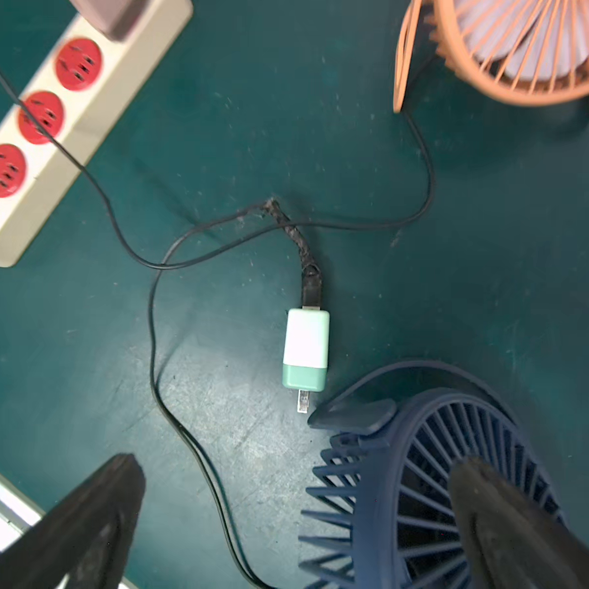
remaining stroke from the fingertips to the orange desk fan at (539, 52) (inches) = 6
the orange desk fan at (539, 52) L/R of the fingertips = right
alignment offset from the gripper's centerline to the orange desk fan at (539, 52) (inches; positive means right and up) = (5, 5)
